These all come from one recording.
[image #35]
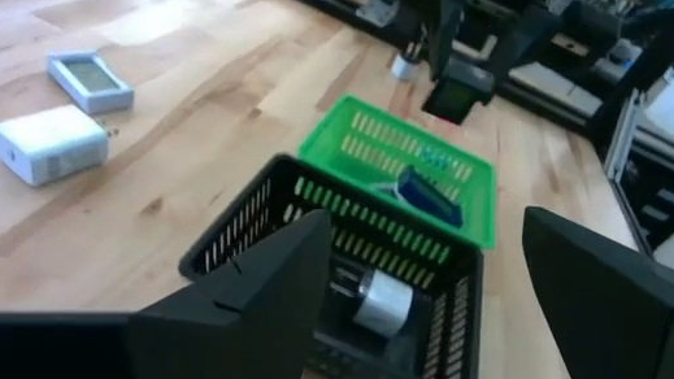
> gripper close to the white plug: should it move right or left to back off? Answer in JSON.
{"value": "right"}
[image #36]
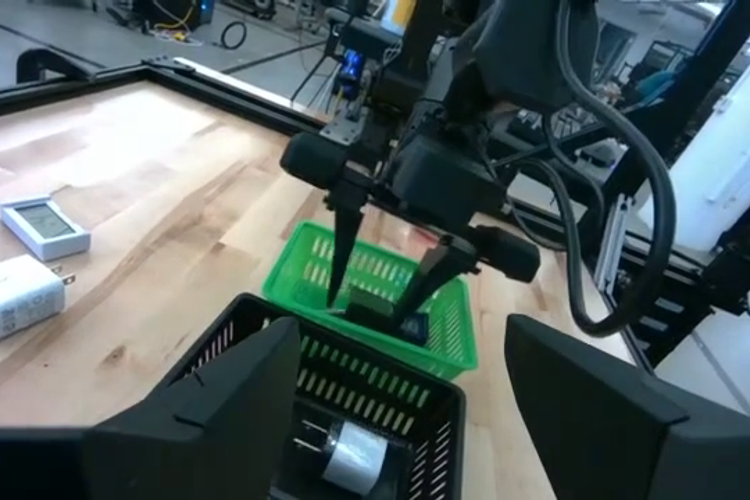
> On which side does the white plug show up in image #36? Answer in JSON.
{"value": "left"}
